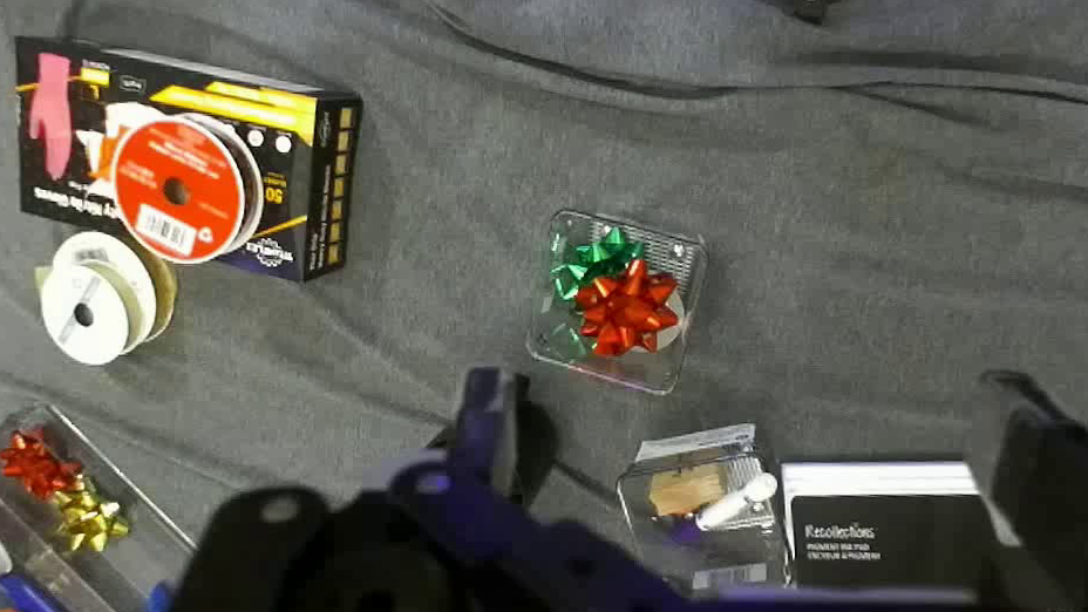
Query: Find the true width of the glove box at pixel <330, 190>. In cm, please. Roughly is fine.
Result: 13
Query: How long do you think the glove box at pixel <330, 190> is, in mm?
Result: 242
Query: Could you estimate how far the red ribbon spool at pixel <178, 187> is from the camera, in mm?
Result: 585
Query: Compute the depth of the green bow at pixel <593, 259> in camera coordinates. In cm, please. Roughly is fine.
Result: 60
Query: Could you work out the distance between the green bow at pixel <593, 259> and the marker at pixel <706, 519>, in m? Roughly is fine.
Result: 0.20
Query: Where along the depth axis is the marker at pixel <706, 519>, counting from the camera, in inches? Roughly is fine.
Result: 24
